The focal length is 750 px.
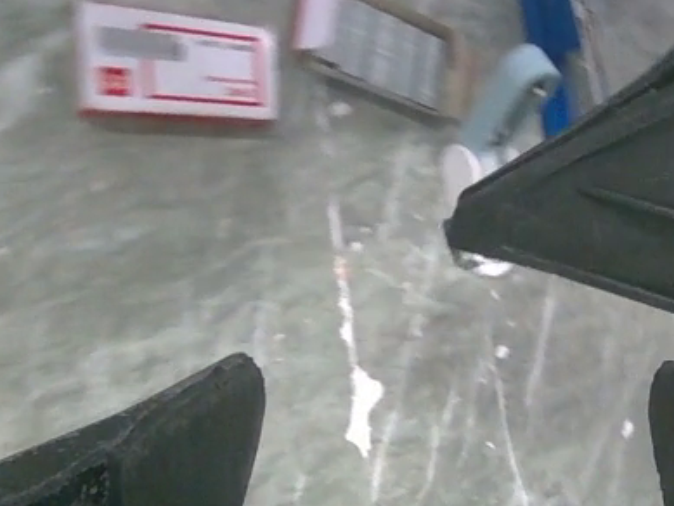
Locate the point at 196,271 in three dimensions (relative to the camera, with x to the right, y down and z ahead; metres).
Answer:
(-0.052, 0.007, 0.303)

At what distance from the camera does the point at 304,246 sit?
0.324 metres

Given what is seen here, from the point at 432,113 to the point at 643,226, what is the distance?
19.0 cm

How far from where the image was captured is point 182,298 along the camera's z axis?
30.0cm

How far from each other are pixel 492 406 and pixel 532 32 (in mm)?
197

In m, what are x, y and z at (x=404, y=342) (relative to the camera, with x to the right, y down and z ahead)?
(0.032, 0.041, 0.344)

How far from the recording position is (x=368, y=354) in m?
0.335

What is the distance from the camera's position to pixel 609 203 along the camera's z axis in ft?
0.599

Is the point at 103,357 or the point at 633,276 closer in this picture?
the point at 633,276

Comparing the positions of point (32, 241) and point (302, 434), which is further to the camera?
point (302, 434)

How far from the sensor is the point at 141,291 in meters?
0.293

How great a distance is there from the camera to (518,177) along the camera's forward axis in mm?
186

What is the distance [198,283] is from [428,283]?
10.8 cm

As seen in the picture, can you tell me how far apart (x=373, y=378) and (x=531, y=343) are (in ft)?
0.314

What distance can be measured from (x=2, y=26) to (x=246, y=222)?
0.344 ft

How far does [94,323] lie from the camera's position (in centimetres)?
28.5

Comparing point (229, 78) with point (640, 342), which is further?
point (640, 342)

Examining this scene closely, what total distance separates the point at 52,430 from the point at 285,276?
10.1 cm

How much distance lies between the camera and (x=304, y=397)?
0.320 metres

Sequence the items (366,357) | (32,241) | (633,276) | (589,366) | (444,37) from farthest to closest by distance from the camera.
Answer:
(589,366), (444,37), (366,357), (32,241), (633,276)

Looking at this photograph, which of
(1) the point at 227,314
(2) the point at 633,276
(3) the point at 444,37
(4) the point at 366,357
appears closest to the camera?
(2) the point at 633,276

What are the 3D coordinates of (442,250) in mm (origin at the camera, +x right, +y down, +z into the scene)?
(51, -1, 357)

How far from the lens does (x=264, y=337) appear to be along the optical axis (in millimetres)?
313
